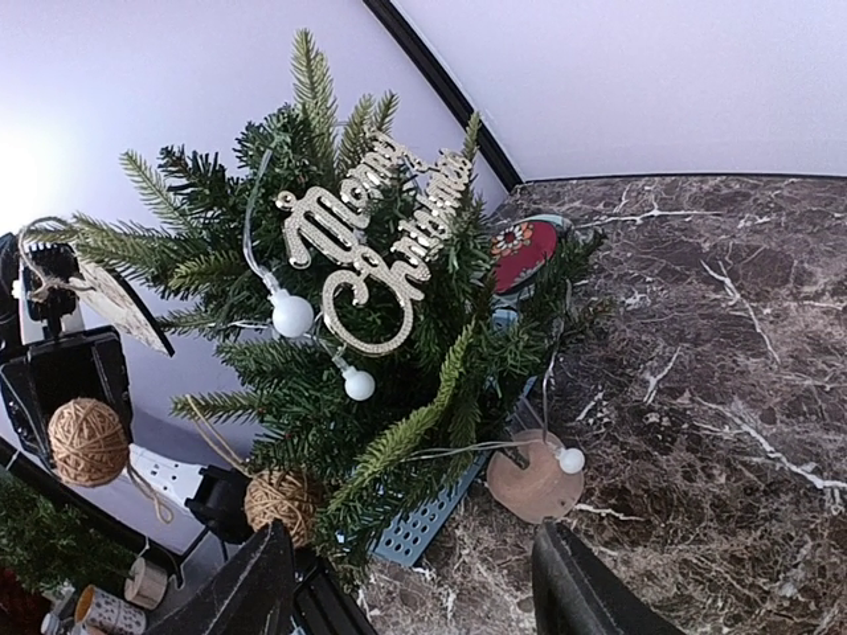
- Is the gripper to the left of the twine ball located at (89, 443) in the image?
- no
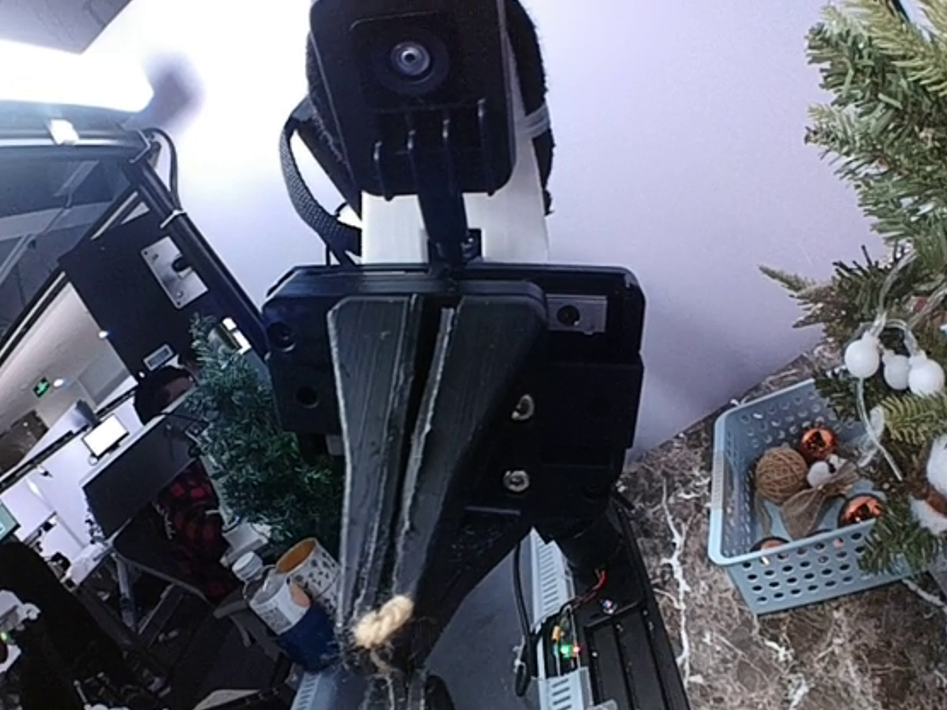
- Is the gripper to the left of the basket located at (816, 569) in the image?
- yes
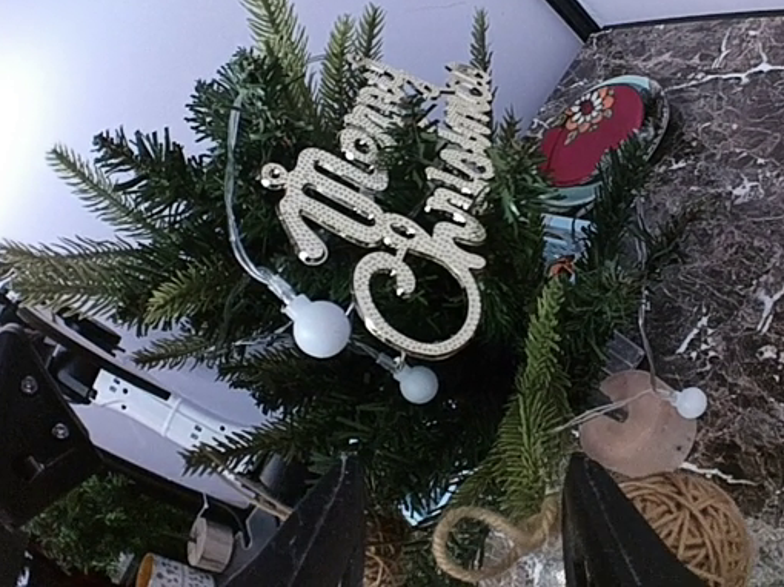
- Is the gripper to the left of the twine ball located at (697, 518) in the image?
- yes
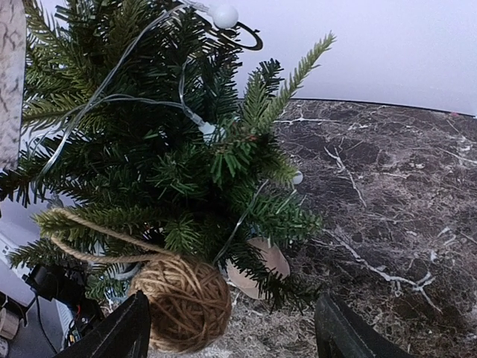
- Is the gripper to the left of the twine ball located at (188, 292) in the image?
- no
